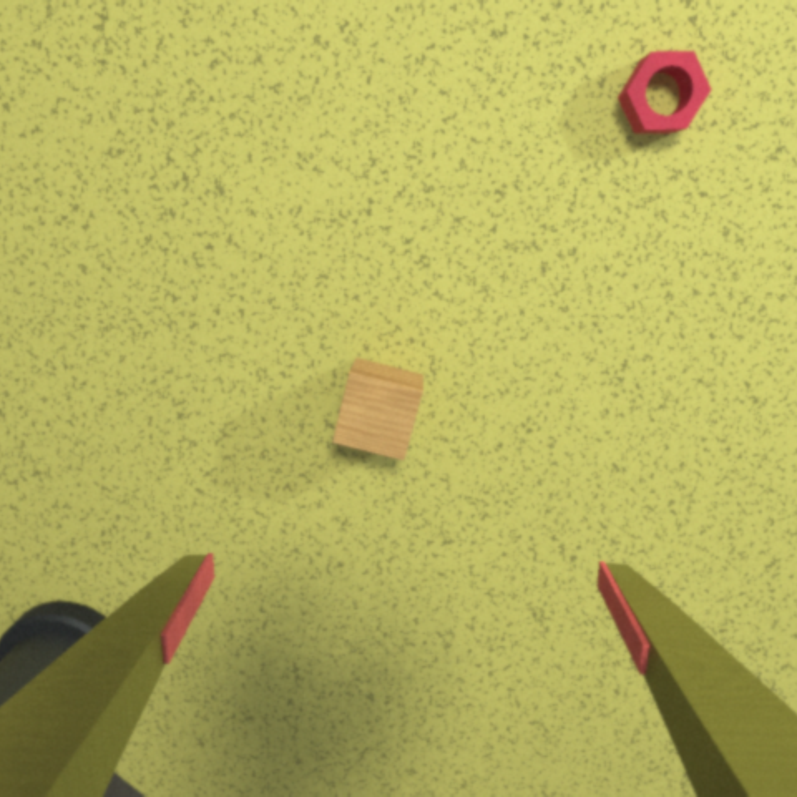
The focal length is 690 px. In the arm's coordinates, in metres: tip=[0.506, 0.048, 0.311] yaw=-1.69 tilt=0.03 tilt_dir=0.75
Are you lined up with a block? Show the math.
Block: pixel (379, 409)
Going straight down, the gripper lands at: (419, 332)
Offset right in the picture ≈ -0.022 m
Offset up in the picture ≈ -0.038 m
Picture right, in the arm's axes = (cos(yaw), sin(yaw)) = (cos(-1.69), sin(-1.69)) = (-0.119, -0.993)
Picture up, in the arm's axes = (-sin(yaw), cos(yaw)) = (0.993, -0.119)
Move = offset right · picture right + offset up · picture up = -0.022 · (-0.119, -0.993) + (-0.038) · (0.993, -0.119) = (-0.035, 0.026) m
New position = tip + move = (0.506, 0.048) + (-0.035, 0.026) = (0.471, 0.074) m
Length of the move = √((-0.035)² + 0.026²) = 0.044 m
Lined up (within 0.02 m)? 0.044 ≥ 0.02, so no
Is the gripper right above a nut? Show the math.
Nut: pixel (686, 83)
Going straight down, the gripper lands at: (419, 332)
Offset right in the picture ≈ 0.142 m
Offset up in the picture ≈ 0.139 m
Picture right, in the arm's axes = (cos(yaw), sin(yaw)) = (cos(-1.69), sin(-1.69)) = (-0.119, -0.993)
Picture up, in the arm's axes = (-sin(yaw), cos(yaw)) = (0.993, -0.119)
Move = offset right · picture right + offset up · picture up = 0.142 · (-0.119, -0.993) + 0.139 · (0.993, -0.119) = (0.121, -0.158) m
New position = tip + move = (0.506, 0.048) + (0.121, -0.158) = (0.627, -0.110) m
Length of the move = √(0.121² + (-0.158)²) = 0.199 m
Lined up (within 0.02 m)? 0.199 ≥ 0.02, so no
